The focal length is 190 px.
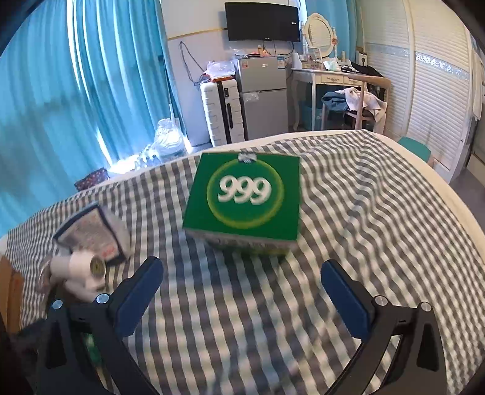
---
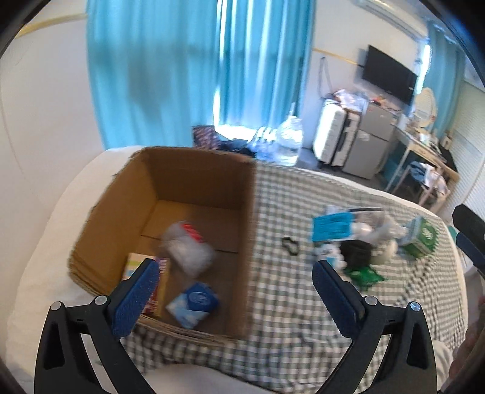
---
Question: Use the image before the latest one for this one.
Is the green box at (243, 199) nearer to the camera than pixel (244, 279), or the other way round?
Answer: Looks like the green box at (243, 199).

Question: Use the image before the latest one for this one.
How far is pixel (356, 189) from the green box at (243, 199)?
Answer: 0.7 ft

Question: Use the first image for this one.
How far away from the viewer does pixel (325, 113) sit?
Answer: It's roughly 4.9 ft from the lens.

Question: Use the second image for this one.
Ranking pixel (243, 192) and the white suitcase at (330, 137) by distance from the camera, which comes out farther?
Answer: That's the white suitcase at (330, 137).

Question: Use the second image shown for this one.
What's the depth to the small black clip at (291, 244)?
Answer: Its depth is about 1.3 ft.

